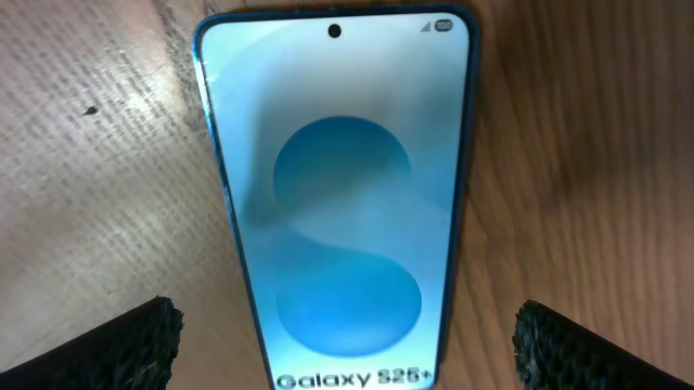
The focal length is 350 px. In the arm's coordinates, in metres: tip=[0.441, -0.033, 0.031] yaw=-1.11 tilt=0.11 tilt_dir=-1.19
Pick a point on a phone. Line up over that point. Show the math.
Phone: pixel (338, 86)
Where the gripper would land: (337, 250)
Error right in the picture ~ 0.001 m
Error up in the picture ~ 0.055 m
Picture right, in the arm's axes = (cos(yaw), sin(yaw)) = (cos(-1.11), sin(-1.11)) = (0.445, -0.896)
Picture up, in the arm's axes = (-sin(yaw), cos(yaw)) = (0.896, 0.445)
Move = error right * picture right + error up * picture up = 0.001 * (0.445, -0.896) + 0.055 * (0.896, 0.445) = (0.050, 0.024) m
Goal = tip + move = (0.441, -0.033) + (0.050, 0.024) = (0.491, -0.009) m
Distance to move = sqrt(0.050**2 + 0.024**2) = 0.055 m
Lined up before moving (within 0.02 m)? 0.055 >= 0.02, so no
